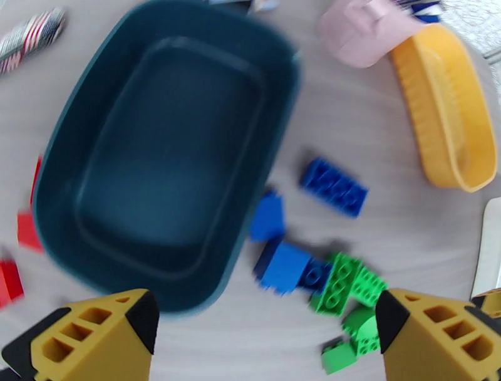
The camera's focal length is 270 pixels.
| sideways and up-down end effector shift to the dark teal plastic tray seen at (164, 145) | Left 0.086 meters, up 0.013 meters |
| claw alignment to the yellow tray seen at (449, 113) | Right 0.314 meters, up 0.038 meters |
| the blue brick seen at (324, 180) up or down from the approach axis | Down |
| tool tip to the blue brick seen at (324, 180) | 0.174 meters |
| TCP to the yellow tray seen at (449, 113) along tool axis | 0.287 meters |
